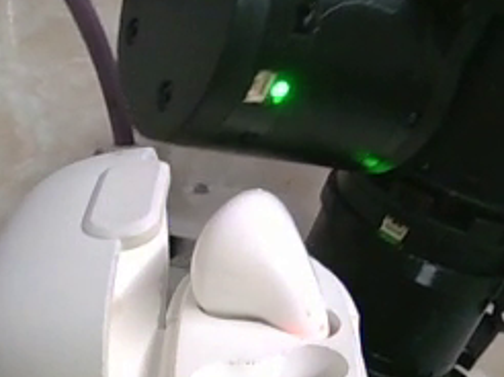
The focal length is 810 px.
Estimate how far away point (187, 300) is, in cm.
8.8
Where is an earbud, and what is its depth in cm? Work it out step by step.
Location: (250, 273)
Opposite edges: (259, 191), (259, 318)
Span in pixels = 318 - 191 = 127 px
Physical span ≈ 1.4 cm
Distance = focal length * physical span / span in pixels = 810 * 1.4 / 127 = 8.9 cm
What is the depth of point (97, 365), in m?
0.061
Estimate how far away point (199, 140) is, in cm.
16.4
